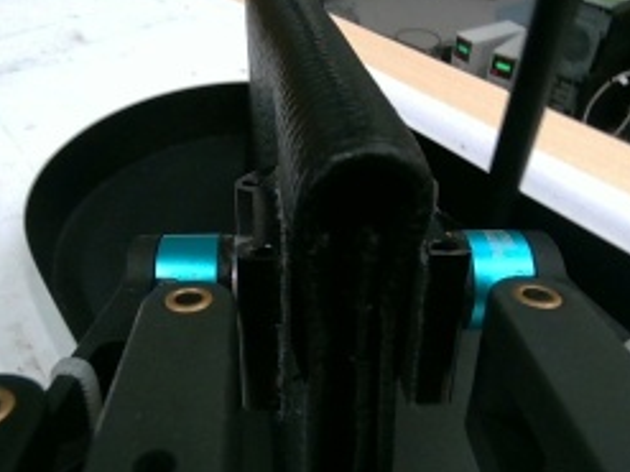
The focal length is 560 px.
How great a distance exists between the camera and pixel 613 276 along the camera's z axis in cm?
18.3

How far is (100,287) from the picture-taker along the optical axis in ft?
0.688

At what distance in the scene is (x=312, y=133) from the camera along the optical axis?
88 millimetres

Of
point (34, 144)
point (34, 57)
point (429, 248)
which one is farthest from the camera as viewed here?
point (34, 57)

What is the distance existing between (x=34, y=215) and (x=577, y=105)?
1.480m

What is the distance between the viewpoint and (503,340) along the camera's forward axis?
7.4 cm

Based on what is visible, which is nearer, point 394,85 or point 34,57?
point 394,85

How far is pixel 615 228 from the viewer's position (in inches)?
10.17

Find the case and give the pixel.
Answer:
[322, 108]

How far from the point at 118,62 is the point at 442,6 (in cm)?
222.5

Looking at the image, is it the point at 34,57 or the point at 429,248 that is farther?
the point at 34,57

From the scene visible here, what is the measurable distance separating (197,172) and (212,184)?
0.013 metres

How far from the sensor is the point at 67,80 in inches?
13.53

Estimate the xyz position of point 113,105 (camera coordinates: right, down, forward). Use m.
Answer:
(-0.118, -0.076, 0.319)

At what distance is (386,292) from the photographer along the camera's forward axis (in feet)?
0.276

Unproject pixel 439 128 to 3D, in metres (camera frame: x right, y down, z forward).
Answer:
(0.067, -0.058, 0.303)

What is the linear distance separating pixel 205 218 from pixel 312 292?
0.540ft

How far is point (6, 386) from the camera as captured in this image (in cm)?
5.9
